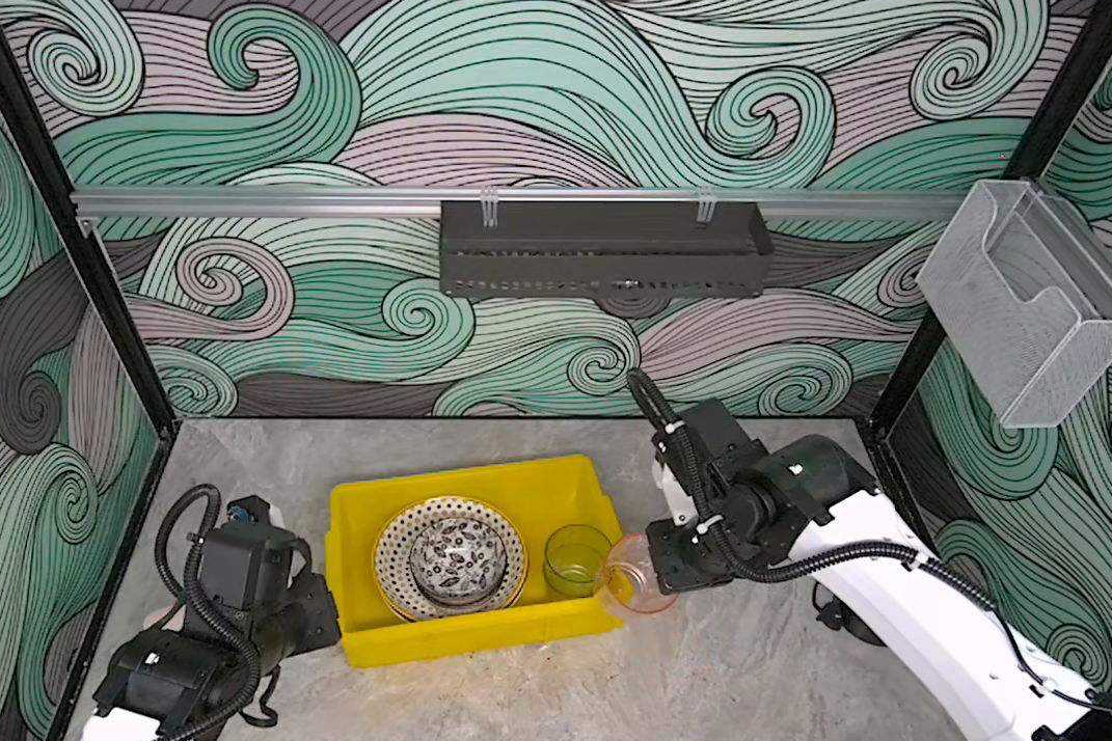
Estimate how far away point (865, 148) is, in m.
0.93
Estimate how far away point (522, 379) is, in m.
1.21
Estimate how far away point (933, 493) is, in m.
1.14
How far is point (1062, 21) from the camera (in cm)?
81.8
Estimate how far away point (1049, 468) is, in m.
0.92
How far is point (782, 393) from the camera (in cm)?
124.3
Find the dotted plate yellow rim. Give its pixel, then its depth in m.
(440, 557), 0.959 m
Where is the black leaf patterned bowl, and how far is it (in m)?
(456, 560), 0.961 m
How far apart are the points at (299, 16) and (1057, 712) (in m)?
0.92
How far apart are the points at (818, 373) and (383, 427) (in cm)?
70.8
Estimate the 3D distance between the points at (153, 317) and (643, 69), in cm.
76.5
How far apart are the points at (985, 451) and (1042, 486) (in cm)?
11.4
